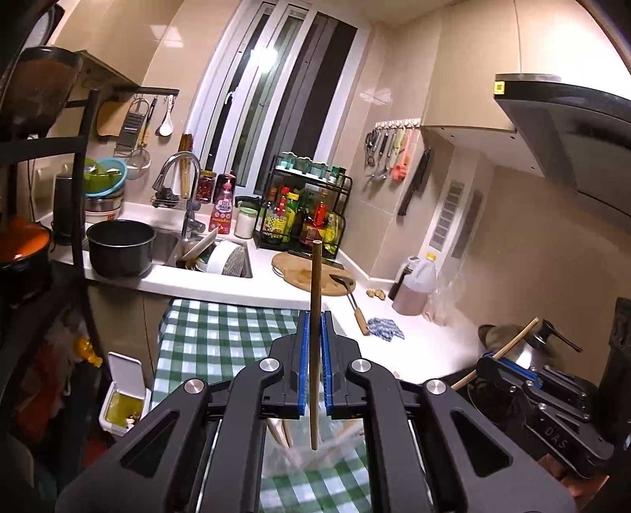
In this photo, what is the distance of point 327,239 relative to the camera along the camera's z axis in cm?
118.9

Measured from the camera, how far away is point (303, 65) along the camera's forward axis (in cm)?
101.6

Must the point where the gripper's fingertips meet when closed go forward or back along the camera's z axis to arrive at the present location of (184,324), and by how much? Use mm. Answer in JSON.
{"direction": "forward", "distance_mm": 417}

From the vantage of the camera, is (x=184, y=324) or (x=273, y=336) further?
(x=273, y=336)

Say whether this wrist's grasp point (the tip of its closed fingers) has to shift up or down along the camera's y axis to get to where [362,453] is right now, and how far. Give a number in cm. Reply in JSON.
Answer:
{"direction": "down", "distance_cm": 34.7}

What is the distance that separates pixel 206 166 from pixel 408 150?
986 mm

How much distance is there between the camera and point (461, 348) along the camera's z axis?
0.729m

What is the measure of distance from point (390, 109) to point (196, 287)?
1084mm

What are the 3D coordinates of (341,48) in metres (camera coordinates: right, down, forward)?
(0.146, -1.197, 1.011)

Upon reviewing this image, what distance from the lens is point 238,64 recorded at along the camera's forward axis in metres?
0.936

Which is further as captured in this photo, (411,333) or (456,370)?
(411,333)

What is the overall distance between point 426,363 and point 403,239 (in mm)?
509

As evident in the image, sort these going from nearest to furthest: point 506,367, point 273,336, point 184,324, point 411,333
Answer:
1. point 506,367
2. point 184,324
3. point 273,336
4. point 411,333

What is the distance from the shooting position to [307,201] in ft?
3.834

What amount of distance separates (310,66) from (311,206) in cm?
80.8

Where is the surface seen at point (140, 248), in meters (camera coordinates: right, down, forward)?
(-0.458, -0.021, 0.515)

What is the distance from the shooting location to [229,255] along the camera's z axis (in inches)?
31.61

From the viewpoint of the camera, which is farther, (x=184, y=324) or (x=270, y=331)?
(x=270, y=331)

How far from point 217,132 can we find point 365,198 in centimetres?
82.5

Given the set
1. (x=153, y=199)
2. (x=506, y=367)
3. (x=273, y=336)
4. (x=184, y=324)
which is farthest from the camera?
(x=153, y=199)

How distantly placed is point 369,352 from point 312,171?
2.669ft

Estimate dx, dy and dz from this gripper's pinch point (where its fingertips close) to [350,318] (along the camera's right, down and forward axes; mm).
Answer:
(106, 158, 610)

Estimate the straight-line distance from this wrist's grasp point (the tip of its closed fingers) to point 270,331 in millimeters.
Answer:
558

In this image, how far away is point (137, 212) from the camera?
945 millimetres

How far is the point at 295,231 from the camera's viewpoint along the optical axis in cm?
118.3

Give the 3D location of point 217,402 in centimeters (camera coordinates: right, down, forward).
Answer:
(-3.1, 4.5, 6.1)

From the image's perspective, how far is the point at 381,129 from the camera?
0.997 meters
